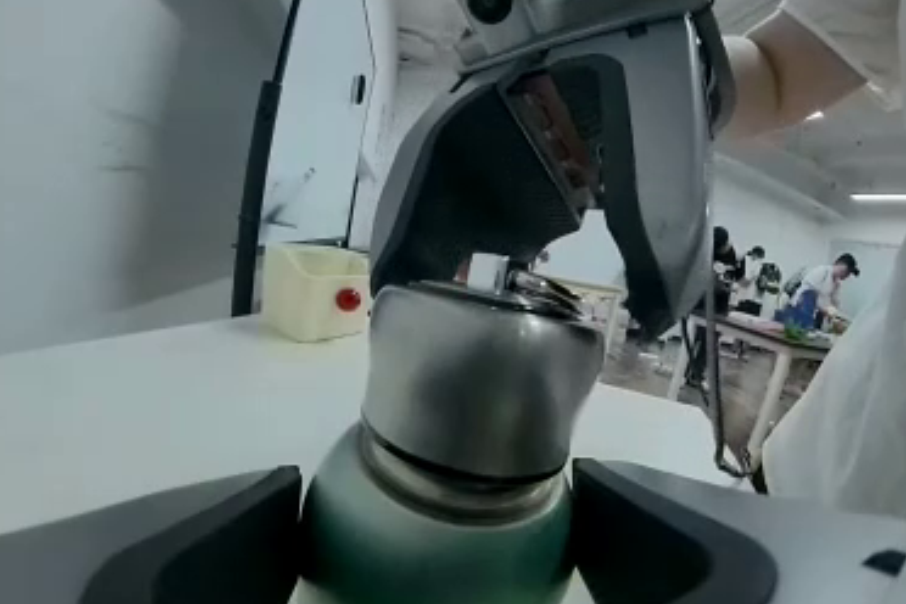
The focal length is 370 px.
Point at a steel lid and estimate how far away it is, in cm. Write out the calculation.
Pixel: (481, 383)
Edges: (458, 474), (497, 291)
Apparent size = sqrt((497 - 458)^2 + (474 - 291)^2) = 187 px
Physical size: about 4.2 cm
Distance = focal length * physical size / apparent size = 370 * 4.2 / 187 = 8.3 cm
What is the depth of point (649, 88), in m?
0.083
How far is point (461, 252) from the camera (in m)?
0.150
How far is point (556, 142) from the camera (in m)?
0.154
